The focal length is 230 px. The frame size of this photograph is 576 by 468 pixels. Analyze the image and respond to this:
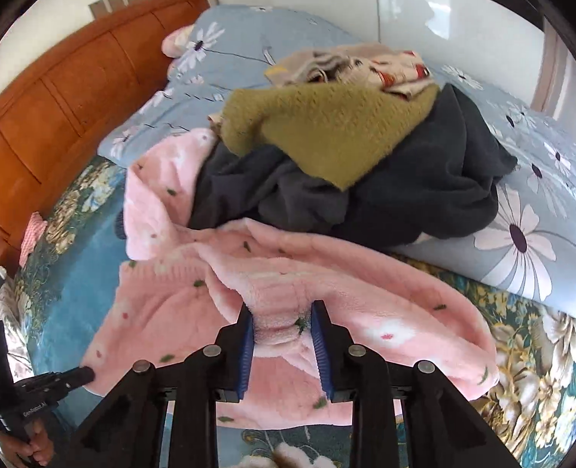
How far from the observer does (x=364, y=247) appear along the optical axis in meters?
0.255

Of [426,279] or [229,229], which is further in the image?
[229,229]

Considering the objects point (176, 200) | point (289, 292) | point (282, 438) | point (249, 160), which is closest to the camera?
point (289, 292)

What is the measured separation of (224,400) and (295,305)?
6.6 cm

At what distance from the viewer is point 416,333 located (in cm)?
11.9

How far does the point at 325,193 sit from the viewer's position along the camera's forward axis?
24.5 cm

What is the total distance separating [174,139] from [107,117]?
29.83 inches

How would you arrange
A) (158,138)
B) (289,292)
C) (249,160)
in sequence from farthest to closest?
(158,138) > (249,160) > (289,292)

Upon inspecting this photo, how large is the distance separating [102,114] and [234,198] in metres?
0.961

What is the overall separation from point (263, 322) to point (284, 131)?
0.736 feet

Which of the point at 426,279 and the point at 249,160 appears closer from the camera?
the point at 426,279

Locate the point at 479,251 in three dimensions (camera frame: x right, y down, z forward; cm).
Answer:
(24.4, 1.8, 22.1)

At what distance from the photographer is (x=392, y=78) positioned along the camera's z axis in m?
0.239

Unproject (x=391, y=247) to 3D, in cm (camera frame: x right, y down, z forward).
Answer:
(13.2, 1.6, 27.7)

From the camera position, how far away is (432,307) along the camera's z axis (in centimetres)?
21.8

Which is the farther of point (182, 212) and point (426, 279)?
point (182, 212)

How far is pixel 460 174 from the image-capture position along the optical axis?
242 millimetres

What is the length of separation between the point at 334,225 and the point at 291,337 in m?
0.174

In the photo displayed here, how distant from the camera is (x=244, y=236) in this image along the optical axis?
0.991ft

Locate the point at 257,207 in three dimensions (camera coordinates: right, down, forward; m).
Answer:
(-0.041, -0.036, 0.313)

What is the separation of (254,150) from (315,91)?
4.44 inches

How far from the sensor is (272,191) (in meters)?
0.301

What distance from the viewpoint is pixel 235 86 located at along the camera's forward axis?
0.614 metres
